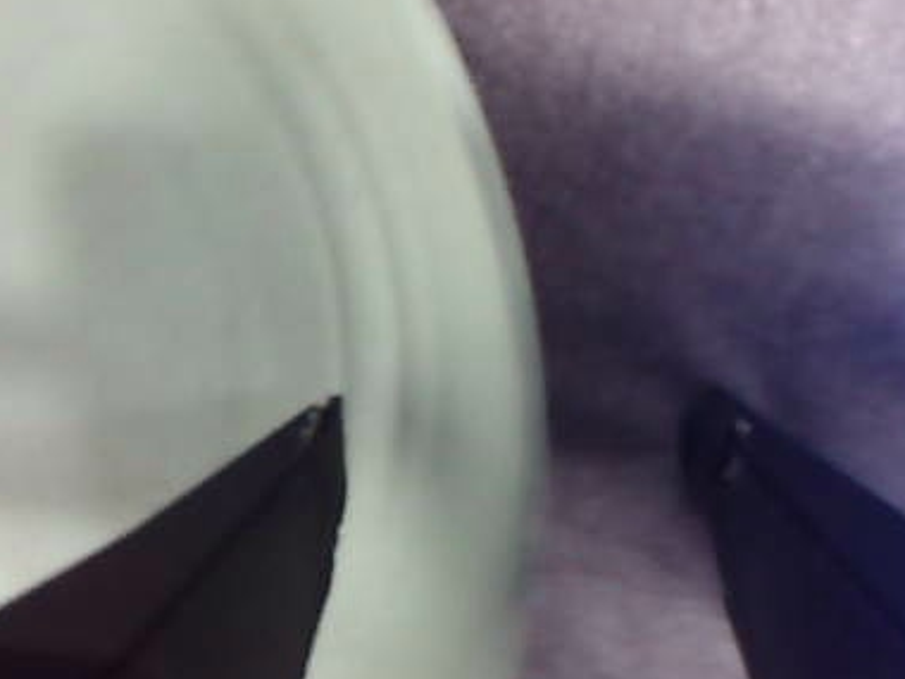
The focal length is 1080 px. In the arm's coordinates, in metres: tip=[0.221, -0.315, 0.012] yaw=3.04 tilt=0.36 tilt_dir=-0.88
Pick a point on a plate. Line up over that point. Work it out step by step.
Plate: at (55, 163)
Going straight down, the gripper lands at: (524, 430)
Error right in the picture ≈ -0.060 m
Error up in the picture ≈ 0.033 m
Picture right, in the arm's axes = (cos(yaw), sin(yaw)) = (cos(3.04), sin(3.04)) = (-0.995, 0.101)
Picture up, in the arm's axes = (-sin(yaw), cos(yaw)) = (-0.101, -0.995)
Move = error right * picture right + error up * picture up = -0.060 * (-0.995, 0.101) + 0.033 * (-0.101, -0.995) = (0.056, -0.039) m
New position = tip + move = (0.221, -0.315) + (0.056, -0.039) = (0.277, -0.354) m
Distance to move = sqrt(0.056^2 + (-0.039)^2) = 0.068 m
Lined up before moving (within 0.02 m)? 0.068 >= 0.02, so no
